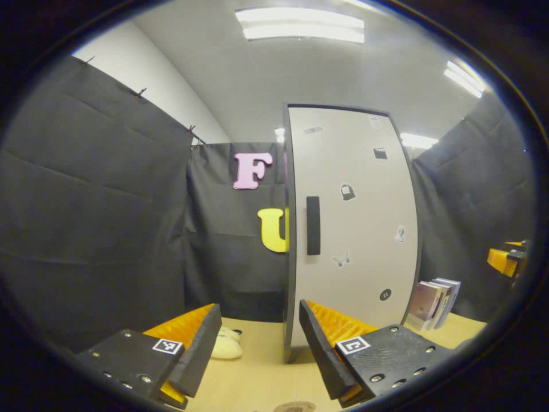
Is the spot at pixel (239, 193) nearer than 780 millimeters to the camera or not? no
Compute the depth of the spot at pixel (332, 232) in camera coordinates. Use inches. 15.4 inches
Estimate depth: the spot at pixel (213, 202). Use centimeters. 114.6 centimeters
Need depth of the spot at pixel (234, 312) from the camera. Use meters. 0.882 meters
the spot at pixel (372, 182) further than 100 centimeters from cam no
